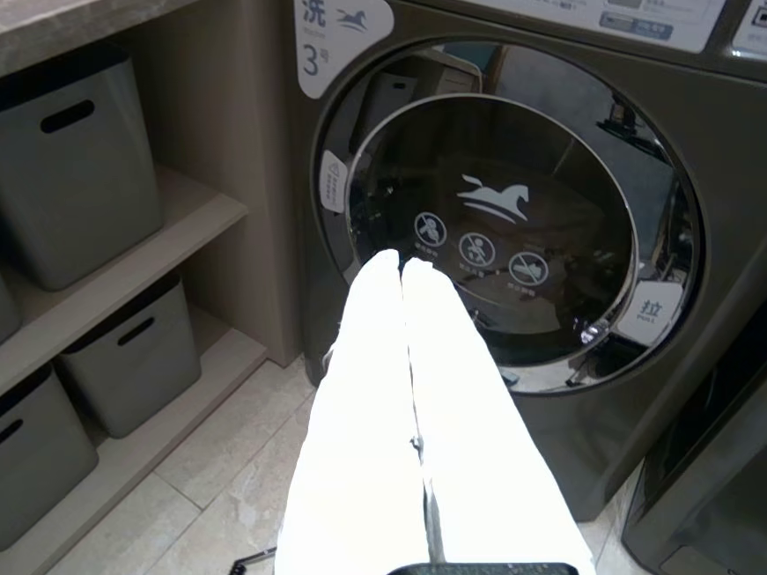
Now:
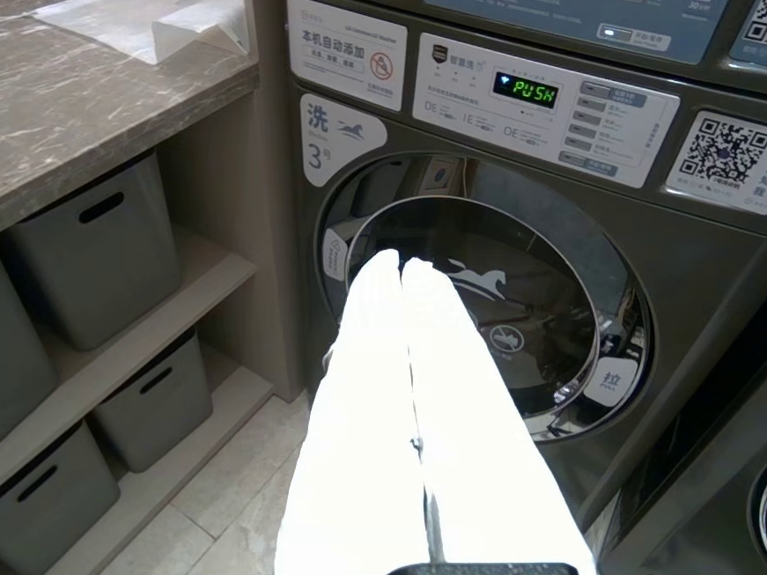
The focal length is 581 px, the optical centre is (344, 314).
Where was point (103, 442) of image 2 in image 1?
[77, 399]
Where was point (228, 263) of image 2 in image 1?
[216, 204]
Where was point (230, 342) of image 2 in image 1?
[218, 298]
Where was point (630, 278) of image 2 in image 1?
[678, 180]
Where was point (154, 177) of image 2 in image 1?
[130, 88]
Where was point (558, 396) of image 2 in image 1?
[586, 336]
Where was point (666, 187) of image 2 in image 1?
[732, 48]
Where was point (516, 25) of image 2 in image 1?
out of view
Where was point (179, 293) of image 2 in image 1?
[161, 233]
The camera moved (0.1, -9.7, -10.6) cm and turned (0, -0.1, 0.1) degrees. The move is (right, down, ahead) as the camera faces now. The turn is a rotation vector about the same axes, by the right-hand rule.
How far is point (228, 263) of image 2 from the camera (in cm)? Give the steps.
Same point in image 1: (216, 204)
Lens distortion: small
Without the rotation = (216, 204) rotated by (0, 0.1, -0.1) degrees = (217, 204)
Disparity in y = 204 − 263 = -59 px
Pixels from centre = 204 − 314 = -110 px
Depth = (focal length × move down − pixels from centre × move ahead) ÷ disparity = (581 × (-9.7) − (-110) × (-10.6)) ÷ (-59) = (-5635.7 − 1166) ÷ (-59) = -6801.7 ÷ (-59) = 115.3 cm
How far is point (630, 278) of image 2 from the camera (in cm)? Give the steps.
Same point in image 1: (678, 180)
Lens distortion: small
Without the rotation = (678, 180) rotated by (0, 0.1, -0.1) degrees = (679, 179)
Disparity in y = 179 − 278 = -99 px
Pixels from centre = 179 − 314 = -135 px
Depth = (focal length × move down − pixels from centre × move ahead) ÷ disparity = (581 × (-9.7) − (-135) × (-10.6)) ÷ (-99) = (-5635.7 − 1431) ÷ (-99) = -7066.7 ÷ (-99) = 71.4 cm
